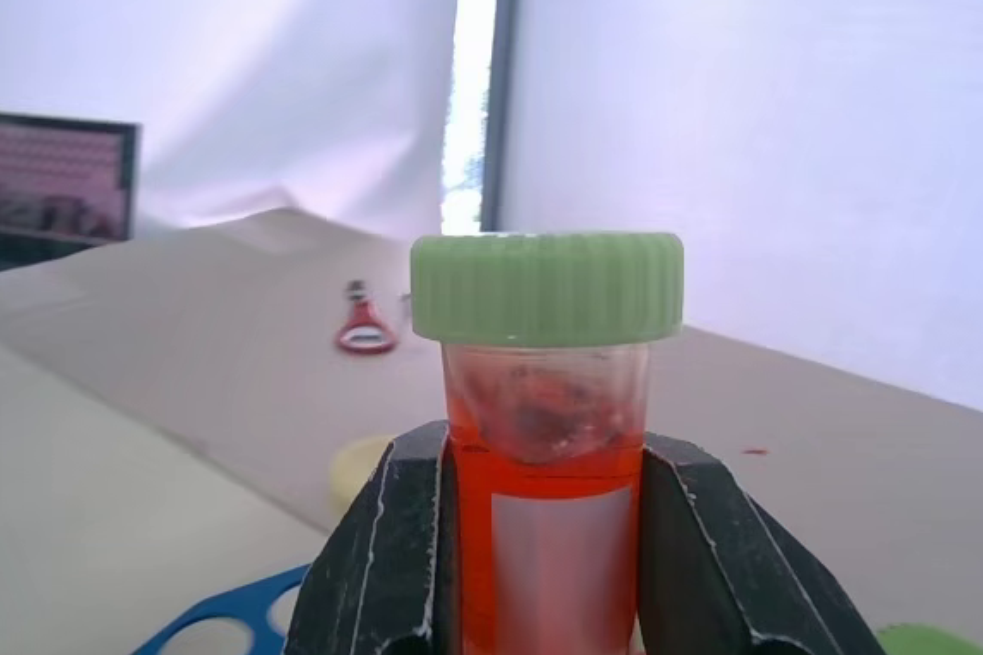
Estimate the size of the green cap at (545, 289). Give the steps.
True span ≈ 3.2 cm
Edges: (411, 289), (683, 289)
Span in pixels = 683 − 411 = 272 px
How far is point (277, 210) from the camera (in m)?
0.85
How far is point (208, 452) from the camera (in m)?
0.39
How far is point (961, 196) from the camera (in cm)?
69.8
